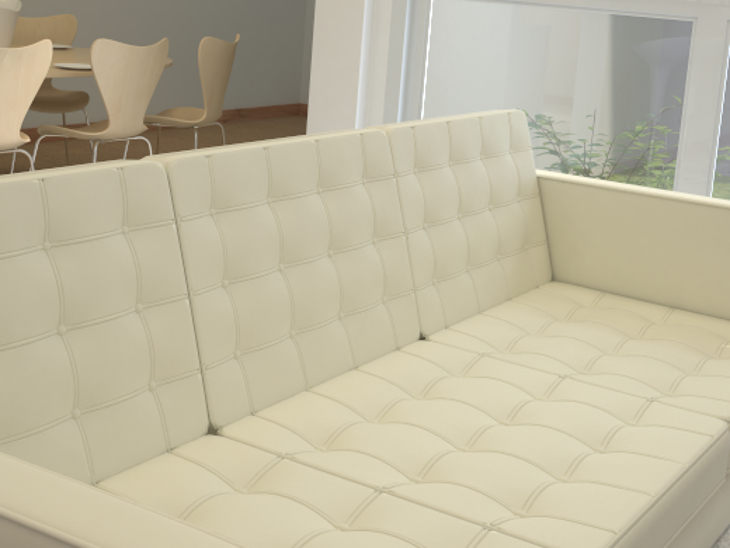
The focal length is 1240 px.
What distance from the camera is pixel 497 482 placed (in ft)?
7.08

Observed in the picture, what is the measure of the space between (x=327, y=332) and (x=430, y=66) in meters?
2.98

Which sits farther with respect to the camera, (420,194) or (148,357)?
(420,194)

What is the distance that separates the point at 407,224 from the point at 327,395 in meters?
0.57

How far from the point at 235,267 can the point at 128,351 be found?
0.33 meters

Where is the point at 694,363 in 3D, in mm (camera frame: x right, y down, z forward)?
(773, 208, 2946)

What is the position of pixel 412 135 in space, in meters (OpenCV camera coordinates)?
(0.11, -0.33, 2.96)

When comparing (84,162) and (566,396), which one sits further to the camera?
(84,162)

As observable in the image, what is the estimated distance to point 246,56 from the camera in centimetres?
982

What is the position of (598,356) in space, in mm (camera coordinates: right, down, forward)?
(542, 189, 2909)

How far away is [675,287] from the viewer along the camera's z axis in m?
3.38

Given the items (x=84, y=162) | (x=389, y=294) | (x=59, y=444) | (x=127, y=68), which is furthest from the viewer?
(x=84, y=162)

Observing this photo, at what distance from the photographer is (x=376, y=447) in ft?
7.41

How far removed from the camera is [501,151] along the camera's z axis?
3.36 meters

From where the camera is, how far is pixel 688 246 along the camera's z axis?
334 cm

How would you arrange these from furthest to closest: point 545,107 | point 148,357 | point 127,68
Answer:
1. point 127,68
2. point 545,107
3. point 148,357

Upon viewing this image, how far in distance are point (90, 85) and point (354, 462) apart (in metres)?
6.67

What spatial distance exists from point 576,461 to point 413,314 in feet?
2.29

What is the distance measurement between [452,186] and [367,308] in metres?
0.53

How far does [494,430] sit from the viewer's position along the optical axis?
94.4 inches

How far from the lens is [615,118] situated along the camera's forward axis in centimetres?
497

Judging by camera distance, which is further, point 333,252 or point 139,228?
point 333,252

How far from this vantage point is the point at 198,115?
21.3ft
